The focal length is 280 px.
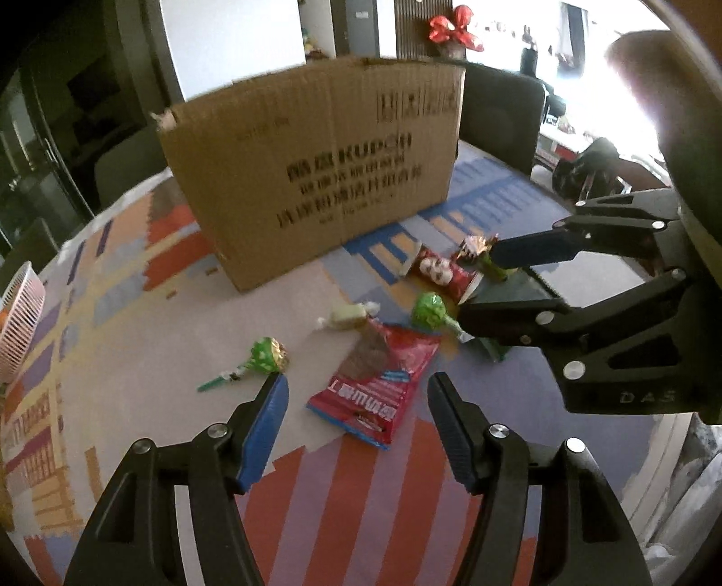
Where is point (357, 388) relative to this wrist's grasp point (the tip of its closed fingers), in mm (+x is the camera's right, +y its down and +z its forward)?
(0, 13, 28)

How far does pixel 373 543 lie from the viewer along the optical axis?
0.116m

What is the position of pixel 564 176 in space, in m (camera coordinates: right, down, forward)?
(0.469, -0.295, 0.444)

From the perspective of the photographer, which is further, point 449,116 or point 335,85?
point 449,116

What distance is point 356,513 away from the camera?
12.9cm

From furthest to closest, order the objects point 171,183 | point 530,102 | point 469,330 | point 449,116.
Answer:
point 530,102, point 171,183, point 449,116, point 469,330

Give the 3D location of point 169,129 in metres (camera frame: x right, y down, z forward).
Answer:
(-0.100, -0.095, 0.100)

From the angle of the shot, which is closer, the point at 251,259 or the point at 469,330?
the point at 469,330

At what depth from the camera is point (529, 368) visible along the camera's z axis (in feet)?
0.555

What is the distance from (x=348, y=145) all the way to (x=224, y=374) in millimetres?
181

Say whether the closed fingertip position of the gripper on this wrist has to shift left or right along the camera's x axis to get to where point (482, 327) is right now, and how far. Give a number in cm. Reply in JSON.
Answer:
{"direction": "right", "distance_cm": 5.6}

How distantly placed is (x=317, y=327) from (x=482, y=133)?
0.716 meters

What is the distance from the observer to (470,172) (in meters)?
0.317

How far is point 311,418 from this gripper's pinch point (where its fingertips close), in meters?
0.057

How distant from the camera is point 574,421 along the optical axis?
0.141 meters

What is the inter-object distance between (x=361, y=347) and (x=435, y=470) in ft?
0.304

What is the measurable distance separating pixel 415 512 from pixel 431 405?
0.265 ft

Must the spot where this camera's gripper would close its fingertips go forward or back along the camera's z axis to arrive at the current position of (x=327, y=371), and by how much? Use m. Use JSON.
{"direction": "forward", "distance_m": 0.051}

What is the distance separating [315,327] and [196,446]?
14.1cm

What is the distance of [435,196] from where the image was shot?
0.257 m

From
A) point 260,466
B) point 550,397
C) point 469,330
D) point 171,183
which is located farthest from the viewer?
point 171,183

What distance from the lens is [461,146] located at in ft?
1.200

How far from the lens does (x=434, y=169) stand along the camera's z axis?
0.225m

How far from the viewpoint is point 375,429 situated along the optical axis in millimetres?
146

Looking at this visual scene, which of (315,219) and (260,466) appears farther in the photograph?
(315,219)

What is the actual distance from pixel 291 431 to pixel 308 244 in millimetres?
144

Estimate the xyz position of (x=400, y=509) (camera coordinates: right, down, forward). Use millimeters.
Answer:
(25, 118, 128)
